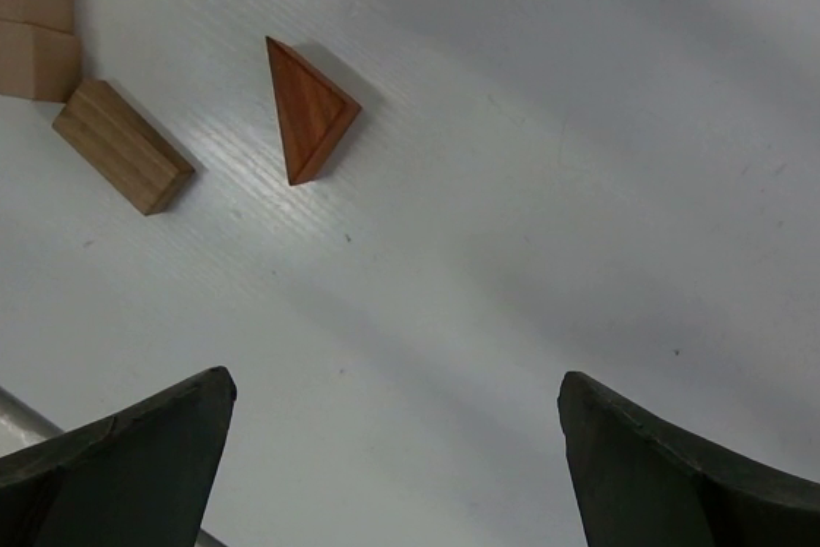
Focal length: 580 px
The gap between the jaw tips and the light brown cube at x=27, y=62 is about 223 millimeters.
